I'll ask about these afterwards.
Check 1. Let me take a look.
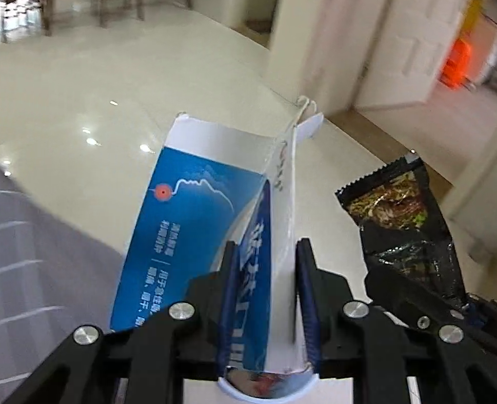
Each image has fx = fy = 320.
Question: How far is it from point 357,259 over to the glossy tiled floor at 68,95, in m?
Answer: 1.6

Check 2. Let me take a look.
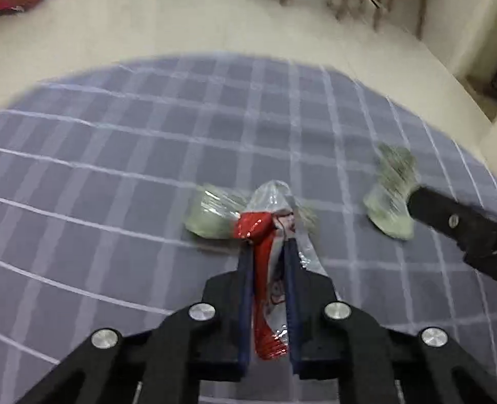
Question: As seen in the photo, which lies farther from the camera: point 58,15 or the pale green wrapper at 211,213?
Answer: point 58,15

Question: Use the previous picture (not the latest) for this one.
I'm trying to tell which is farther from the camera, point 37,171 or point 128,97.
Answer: point 128,97

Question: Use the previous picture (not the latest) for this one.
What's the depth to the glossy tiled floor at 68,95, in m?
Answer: 1.5

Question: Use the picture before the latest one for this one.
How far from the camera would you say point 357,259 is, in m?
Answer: 1.1

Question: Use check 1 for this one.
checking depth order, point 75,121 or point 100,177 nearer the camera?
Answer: point 100,177

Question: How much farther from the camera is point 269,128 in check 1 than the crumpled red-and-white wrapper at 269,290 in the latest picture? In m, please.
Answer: 1.4

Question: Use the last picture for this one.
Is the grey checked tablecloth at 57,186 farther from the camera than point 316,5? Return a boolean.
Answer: false

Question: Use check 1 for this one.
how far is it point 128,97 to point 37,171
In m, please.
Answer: 0.6

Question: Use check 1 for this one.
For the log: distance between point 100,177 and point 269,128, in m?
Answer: 0.8

